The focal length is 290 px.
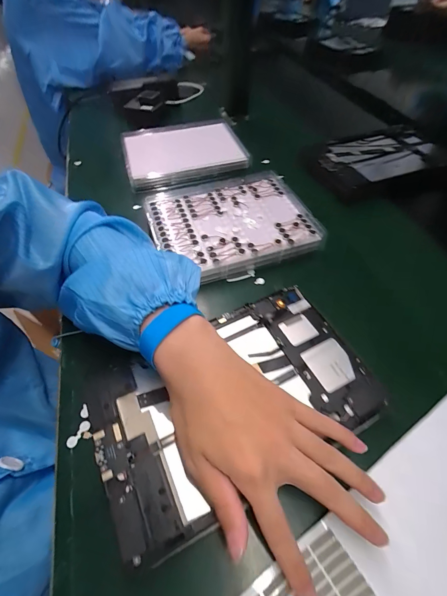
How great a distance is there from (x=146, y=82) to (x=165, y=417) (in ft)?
2.466

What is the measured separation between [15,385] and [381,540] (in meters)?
0.368

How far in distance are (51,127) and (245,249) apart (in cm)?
83.2

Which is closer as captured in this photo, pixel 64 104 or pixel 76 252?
pixel 76 252

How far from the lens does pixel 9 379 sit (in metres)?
0.316

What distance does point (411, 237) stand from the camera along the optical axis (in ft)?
1.333

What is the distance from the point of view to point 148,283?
0.237 metres

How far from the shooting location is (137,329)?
0.747 ft

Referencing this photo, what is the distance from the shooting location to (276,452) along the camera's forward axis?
0.633 feet

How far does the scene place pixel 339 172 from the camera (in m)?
0.485

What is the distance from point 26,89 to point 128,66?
1.060 ft

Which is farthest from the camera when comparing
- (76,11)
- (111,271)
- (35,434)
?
(76,11)

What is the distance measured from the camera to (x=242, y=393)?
0.203m

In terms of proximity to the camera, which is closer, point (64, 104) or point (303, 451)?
point (303, 451)

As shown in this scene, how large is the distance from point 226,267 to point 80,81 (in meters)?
0.783

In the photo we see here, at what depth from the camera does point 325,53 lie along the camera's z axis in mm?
963

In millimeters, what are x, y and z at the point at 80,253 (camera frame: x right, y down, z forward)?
(-140, -44, 281)

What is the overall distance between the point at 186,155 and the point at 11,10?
0.622 meters

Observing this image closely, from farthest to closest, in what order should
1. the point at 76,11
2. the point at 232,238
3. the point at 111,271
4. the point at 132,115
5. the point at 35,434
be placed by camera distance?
the point at 76,11 > the point at 132,115 > the point at 232,238 > the point at 35,434 > the point at 111,271

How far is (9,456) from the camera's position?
25.1cm

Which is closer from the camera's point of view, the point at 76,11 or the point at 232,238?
the point at 232,238

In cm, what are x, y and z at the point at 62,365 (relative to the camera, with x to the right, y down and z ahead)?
(-16.7, 7.0, 29.8)

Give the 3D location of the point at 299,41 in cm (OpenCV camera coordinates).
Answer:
(29.2, -98.0, 109.5)
